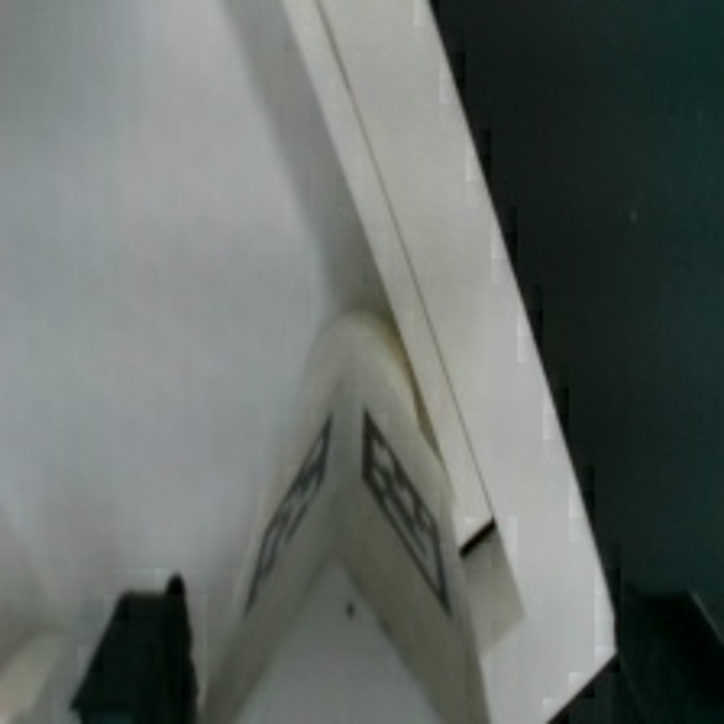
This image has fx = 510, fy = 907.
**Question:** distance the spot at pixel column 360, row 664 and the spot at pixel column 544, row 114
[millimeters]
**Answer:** 115

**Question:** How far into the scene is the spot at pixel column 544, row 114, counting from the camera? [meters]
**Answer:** 0.146

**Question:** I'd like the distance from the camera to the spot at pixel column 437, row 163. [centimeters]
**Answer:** 11.9

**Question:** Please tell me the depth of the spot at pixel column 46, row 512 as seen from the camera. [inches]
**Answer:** 6.3

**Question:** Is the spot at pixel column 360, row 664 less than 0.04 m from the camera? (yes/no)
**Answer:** no

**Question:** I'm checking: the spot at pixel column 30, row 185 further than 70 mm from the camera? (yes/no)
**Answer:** yes

